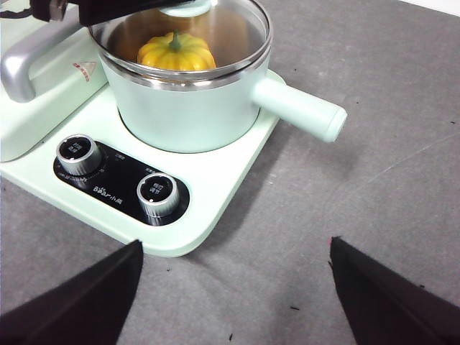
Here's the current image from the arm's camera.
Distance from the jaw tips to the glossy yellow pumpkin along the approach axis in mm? Something like 244 mm.
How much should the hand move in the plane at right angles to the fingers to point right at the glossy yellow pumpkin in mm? You'd go 55 mm left and 66 mm up.
